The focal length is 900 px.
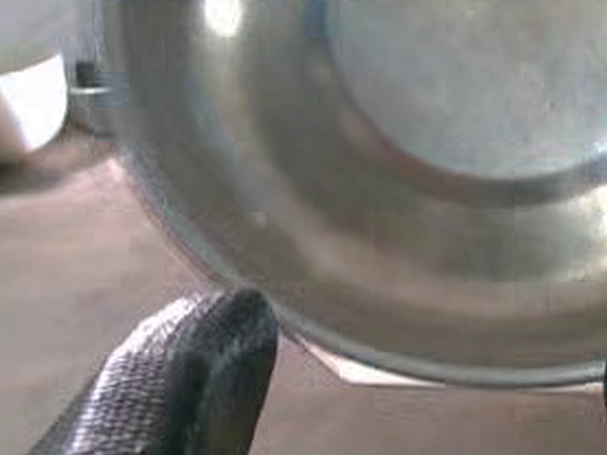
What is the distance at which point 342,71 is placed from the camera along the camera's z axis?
20.5cm

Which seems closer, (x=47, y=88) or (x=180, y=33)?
(x=180, y=33)

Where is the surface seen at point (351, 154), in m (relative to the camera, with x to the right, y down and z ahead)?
(0.011, -0.017, 0.203)

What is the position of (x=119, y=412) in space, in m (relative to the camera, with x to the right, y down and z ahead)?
(-0.014, 0.014, 0.070)

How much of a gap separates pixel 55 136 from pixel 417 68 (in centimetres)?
44.7

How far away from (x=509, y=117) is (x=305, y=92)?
0.153ft

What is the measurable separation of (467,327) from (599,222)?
38 millimetres

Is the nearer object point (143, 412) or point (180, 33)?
point (143, 412)

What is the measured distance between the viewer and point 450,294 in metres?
0.193

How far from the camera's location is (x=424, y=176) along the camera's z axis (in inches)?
7.92

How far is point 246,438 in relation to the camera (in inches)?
3.52

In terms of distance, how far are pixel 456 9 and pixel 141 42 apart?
0.070 metres

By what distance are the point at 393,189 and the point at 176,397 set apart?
0.135 m

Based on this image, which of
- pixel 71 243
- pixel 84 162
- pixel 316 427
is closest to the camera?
pixel 316 427

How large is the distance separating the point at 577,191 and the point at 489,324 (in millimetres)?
36

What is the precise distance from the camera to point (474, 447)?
0.199 meters

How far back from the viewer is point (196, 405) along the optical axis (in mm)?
72

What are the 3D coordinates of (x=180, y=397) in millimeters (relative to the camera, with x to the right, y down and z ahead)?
(-10, 13, 71)

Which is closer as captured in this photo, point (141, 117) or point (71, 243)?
point (141, 117)

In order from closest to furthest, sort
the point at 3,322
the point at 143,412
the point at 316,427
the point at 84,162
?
the point at 143,412 → the point at 316,427 → the point at 3,322 → the point at 84,162

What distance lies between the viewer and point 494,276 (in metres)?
0.193

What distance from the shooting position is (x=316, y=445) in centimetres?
20.9

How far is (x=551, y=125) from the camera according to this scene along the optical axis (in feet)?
0.645
